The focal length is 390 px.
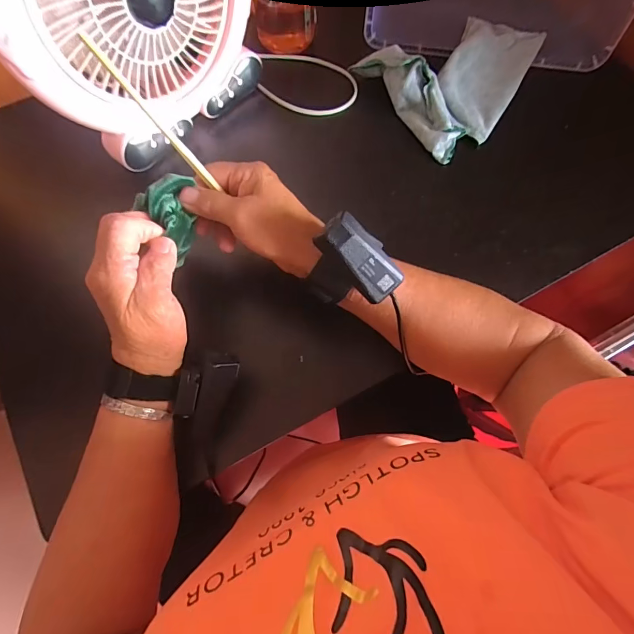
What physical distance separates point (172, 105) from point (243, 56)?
0.343 feet

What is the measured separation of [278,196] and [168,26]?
0.685 ft

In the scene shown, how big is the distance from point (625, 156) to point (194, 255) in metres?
0.48

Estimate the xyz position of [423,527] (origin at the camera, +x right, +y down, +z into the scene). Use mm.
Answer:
(55, 108, 200)

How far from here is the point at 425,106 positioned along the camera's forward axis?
44.1 cm

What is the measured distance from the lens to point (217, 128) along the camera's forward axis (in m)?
0.47

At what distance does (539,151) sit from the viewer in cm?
44.3

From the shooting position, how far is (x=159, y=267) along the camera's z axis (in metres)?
0.28

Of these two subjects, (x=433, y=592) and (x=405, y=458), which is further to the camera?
(x=405, y=458)

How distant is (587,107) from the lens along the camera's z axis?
46.4 cm

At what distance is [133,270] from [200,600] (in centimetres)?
20.8

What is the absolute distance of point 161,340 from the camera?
0.28 metres

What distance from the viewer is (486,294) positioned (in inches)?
12.78

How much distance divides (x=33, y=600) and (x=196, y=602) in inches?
5.43

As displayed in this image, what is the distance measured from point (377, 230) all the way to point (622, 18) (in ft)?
1.18

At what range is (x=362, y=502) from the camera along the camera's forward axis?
22.8 centimetres

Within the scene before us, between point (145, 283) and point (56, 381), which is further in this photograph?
point (56, 381)

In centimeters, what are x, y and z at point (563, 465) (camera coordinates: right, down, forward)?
(14.2, 8.5, 22.2)

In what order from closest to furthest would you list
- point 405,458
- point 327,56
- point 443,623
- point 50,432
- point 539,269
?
point 443,623 < point 405,458 < point 539,269 < point 50,432 < point 327,56

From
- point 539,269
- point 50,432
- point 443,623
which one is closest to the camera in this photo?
point 443,623

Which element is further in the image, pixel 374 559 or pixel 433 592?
pixel 374 559

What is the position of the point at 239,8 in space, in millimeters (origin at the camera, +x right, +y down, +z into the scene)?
(-79, -318, 405)

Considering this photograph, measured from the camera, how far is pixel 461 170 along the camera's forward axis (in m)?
0.44
